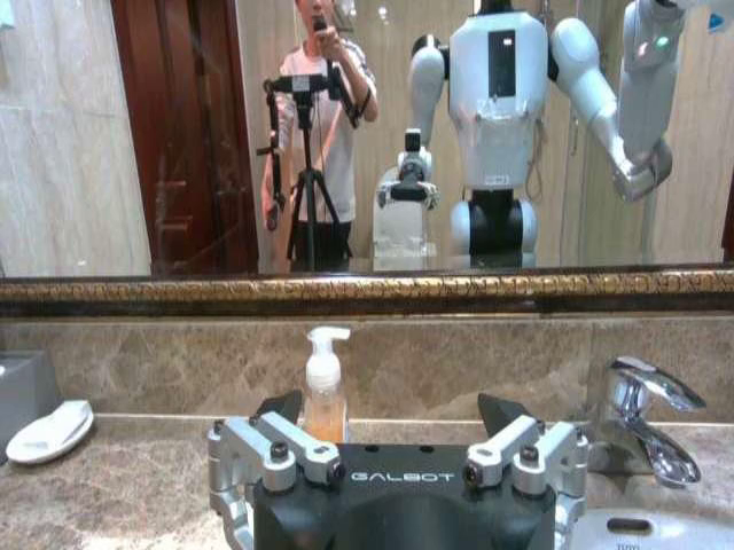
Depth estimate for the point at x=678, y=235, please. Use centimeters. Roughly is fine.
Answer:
roughly 184 cm
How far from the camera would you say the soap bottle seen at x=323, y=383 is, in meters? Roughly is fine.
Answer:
roughly 0.44 m
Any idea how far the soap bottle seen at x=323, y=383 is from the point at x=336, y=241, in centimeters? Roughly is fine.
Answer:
roughly 132 cm
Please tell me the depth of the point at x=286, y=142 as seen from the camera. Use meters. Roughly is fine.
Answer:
roughly 1.61 m
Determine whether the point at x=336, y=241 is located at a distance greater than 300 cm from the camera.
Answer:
no
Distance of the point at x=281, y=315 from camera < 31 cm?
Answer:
no
